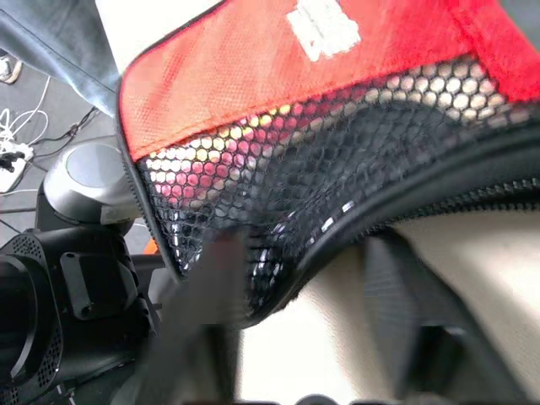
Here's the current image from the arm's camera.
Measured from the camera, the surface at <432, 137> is 8.6 cm away.
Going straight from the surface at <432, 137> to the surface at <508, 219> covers 3.6 cm.
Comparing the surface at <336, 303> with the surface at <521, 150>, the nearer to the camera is the surface at <521, 150>.
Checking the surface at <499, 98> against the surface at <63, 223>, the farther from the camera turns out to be the surface at <63, 223>.
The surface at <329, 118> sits 9.7 cm from the camera.
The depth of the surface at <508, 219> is 9.6 cm.
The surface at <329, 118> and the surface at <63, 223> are 26.2 cm apart.
